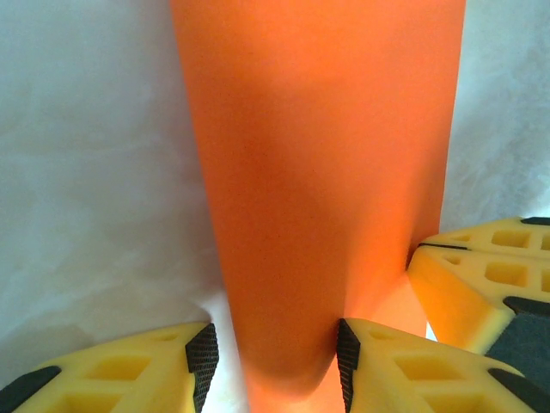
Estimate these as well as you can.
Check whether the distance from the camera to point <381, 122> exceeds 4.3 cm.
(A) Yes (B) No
(A)

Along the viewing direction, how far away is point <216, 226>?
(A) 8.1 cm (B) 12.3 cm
(A)

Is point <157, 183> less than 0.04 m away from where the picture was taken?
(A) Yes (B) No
(B)

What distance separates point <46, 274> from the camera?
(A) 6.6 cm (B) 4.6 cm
(A)

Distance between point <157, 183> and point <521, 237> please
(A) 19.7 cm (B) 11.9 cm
(B)

